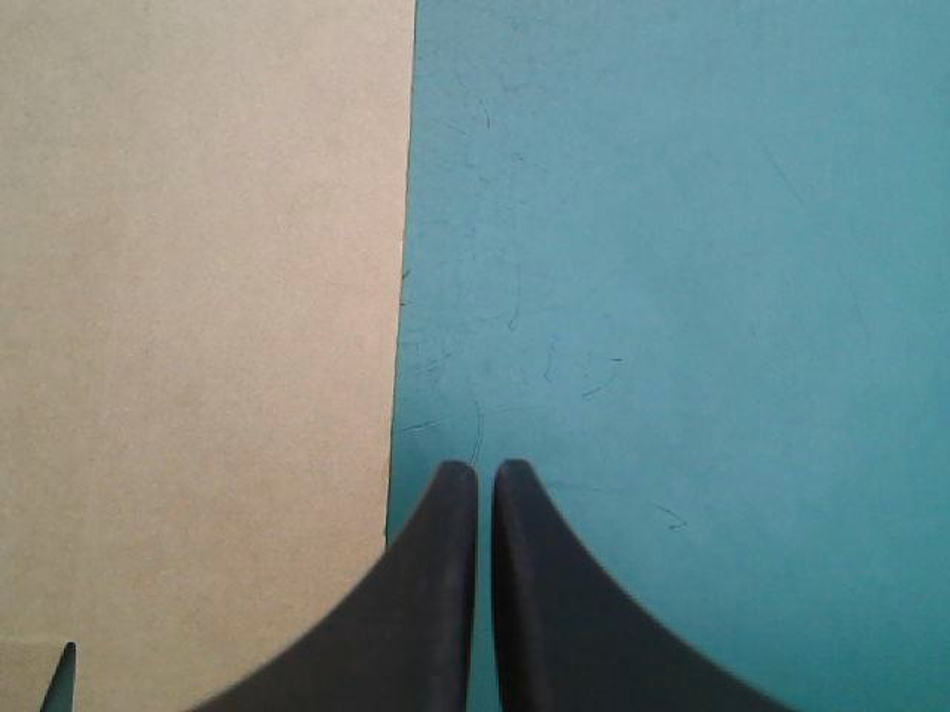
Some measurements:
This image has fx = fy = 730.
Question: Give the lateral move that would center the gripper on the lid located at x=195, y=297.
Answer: The left-right offset of the lid located at x=195, y=297 with respect to the end effector is 10.4 cm left.

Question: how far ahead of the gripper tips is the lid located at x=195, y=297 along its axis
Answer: The forward offset of the lid located at x=195, y=297 from the gripper's fingertips along the gripper's axis is 15.2 cm.

